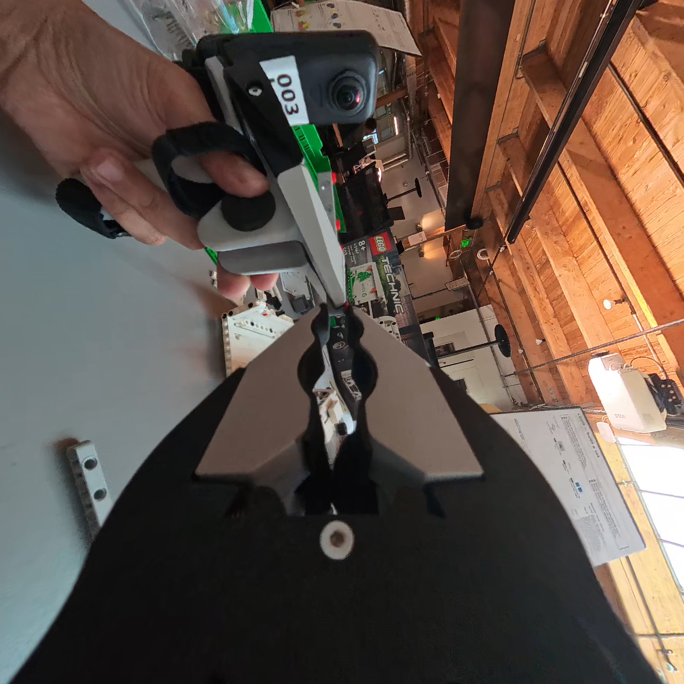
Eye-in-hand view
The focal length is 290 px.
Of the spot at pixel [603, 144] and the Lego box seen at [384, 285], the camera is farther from the spot at pixel [603, 144].
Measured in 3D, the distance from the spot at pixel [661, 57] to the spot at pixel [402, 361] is 3.73 metres.
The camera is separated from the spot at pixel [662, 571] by 4.36 metres.
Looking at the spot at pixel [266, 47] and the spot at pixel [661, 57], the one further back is the spot at pixel [661, 57].
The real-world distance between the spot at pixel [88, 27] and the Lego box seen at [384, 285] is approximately 0.48 metres.
